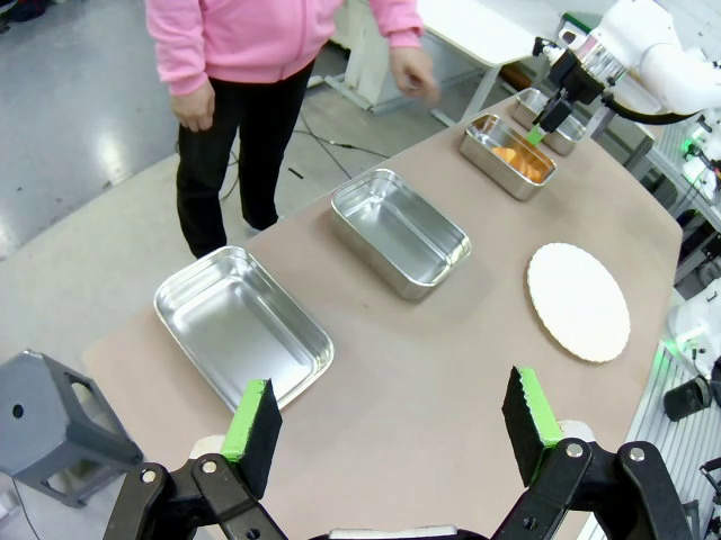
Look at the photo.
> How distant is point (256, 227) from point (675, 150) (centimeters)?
220.5 centimeters
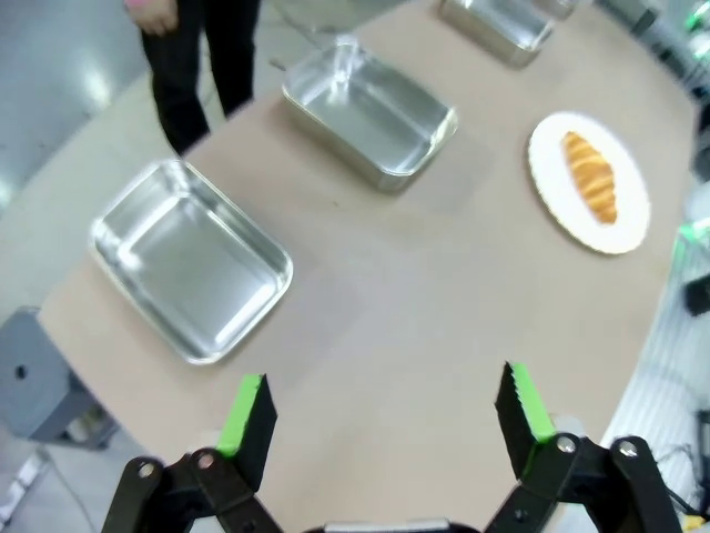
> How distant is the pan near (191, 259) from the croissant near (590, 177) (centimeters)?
51.1 centimeters
